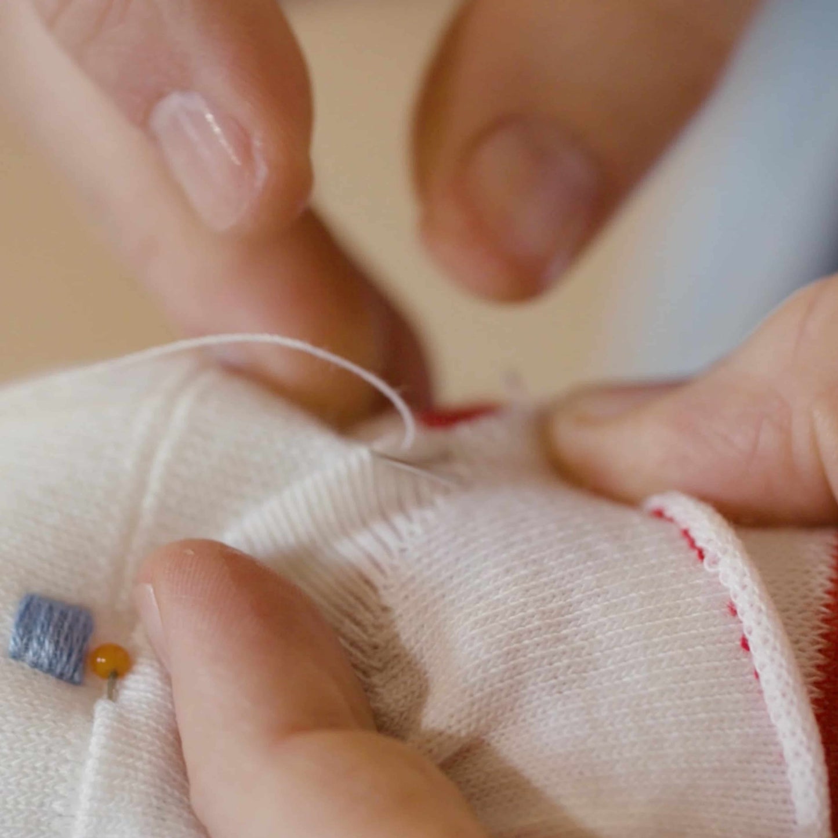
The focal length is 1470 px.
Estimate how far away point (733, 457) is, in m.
0.167
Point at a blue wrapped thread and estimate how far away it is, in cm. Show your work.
Location: (52, 637)
Edge pixels: (20, 601), (84, 675)
Span in the image = √((84 - 20)² + (675 - 601)²) = 98 px
Actual span ≈ 1.0 cm
Depth = focal length · actual span / span in the image = 1470 · 1.0 / 98 = 15.0 cm
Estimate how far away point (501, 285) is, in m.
0.212
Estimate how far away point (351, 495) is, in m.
0.163
